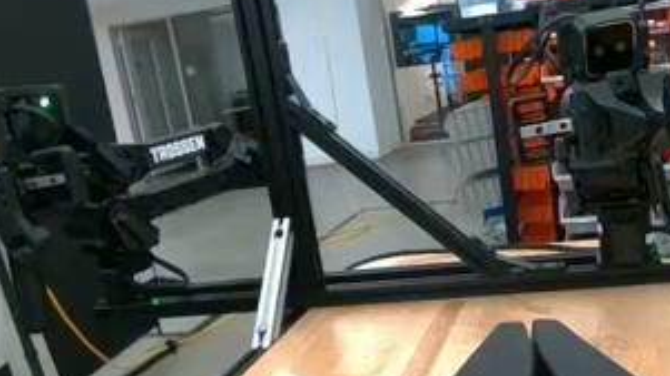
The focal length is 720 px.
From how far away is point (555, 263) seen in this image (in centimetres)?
75.5

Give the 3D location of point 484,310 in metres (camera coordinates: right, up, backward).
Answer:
(0.151, -0.124, -0.715)

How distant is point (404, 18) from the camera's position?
190.84 inches

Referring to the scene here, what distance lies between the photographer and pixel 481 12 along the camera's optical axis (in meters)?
2.559

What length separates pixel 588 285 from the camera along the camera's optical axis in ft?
2.365

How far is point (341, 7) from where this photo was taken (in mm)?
4978

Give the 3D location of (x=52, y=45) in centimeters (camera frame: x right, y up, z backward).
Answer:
(-95.5, 48.6, -270.8)

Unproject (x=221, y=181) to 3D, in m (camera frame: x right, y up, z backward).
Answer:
(-0.135, 0.007, -0.931)

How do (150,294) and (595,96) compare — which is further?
(150,294)

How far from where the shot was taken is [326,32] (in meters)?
5.027

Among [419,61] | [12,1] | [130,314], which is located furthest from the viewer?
[419,61]

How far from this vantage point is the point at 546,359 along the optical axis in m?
0.085

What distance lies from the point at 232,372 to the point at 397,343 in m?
0.154

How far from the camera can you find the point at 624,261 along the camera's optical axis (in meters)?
0.712

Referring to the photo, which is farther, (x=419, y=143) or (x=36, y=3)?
(x=419, y=143)

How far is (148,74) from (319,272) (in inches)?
179.17

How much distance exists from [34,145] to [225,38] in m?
4.222

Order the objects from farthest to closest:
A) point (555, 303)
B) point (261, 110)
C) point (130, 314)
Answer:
point (130, 314), point (261, 110), point (555, 303)

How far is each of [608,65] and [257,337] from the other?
0.427 meters

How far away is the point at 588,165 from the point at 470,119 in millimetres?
2127

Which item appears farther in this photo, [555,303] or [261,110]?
[261,110]

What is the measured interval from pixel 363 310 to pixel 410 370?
0.584ft

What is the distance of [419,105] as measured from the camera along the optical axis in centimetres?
501.7
